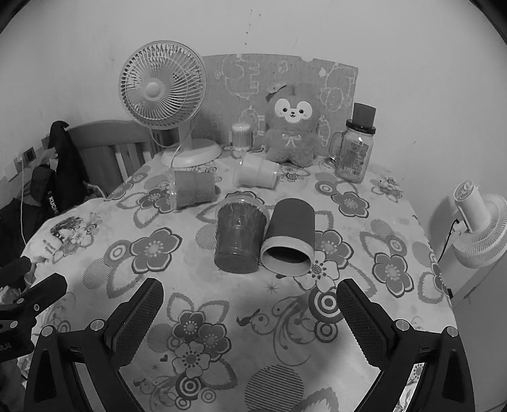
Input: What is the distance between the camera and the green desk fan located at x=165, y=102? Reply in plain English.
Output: Roughly 37 cm.
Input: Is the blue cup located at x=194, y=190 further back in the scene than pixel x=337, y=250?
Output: yes
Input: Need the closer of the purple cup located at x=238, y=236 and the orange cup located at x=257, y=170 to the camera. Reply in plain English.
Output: It's the purple cup.
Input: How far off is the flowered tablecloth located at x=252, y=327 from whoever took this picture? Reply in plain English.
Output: It's 20 cm away.
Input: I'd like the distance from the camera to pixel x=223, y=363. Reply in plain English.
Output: Roughly 17 cm.
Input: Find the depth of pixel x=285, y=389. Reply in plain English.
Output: It's about 14 cm away.
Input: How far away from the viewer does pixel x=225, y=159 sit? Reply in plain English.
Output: It's roughly 54 cm from the lens.
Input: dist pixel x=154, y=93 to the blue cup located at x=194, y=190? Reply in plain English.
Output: ~23 cm
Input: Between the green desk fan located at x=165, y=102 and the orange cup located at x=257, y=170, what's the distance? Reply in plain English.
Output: Somewhere around 25 cm.
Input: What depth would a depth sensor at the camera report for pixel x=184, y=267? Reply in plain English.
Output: 27 cm.
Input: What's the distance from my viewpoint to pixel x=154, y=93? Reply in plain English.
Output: Its depth is about 35 cm.
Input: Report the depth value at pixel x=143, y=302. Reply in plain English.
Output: Somewhere near 8 cm.
